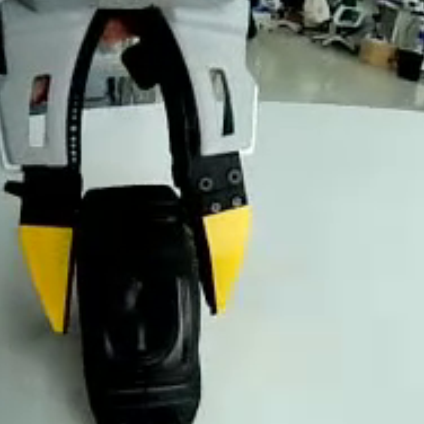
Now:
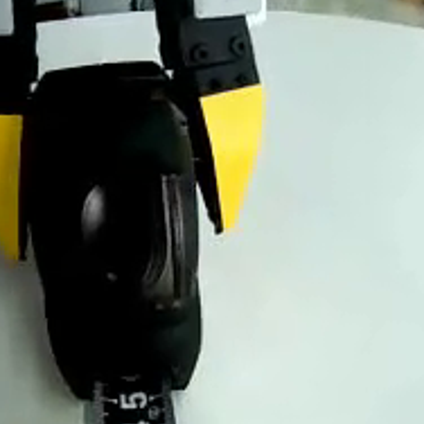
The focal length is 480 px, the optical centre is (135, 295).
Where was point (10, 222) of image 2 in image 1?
[58, 308]
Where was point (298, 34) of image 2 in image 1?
[271, 123]
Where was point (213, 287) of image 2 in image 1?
[209, 354]
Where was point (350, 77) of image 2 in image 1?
[318, 163]
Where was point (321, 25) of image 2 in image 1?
[291, 112]
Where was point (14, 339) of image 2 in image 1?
[52, 394]
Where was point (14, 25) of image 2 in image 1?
[68, 157]
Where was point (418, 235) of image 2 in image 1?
[375, 299]
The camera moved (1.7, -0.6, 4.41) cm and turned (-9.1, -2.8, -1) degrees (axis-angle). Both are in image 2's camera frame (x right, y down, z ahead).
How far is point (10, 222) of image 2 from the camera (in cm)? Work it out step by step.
In image 1: (58, 308)
Lens distortion: too large to triangulate
Depth by eye ~ 13.9 cm
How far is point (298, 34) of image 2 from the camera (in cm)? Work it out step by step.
In image 1: (271, 123)
Lens distortion: too large to triangulate
Depth by eye ~ 37.8 cm
